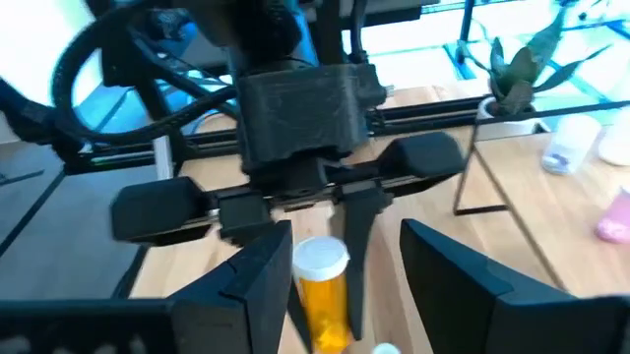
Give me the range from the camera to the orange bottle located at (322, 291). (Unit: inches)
6.4in
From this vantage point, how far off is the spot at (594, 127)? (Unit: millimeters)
319mm
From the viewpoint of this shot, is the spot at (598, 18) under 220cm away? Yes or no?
no
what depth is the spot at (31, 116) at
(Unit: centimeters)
61.4cm
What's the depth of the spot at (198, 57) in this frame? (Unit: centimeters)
96.2cm
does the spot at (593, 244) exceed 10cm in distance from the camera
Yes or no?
yes
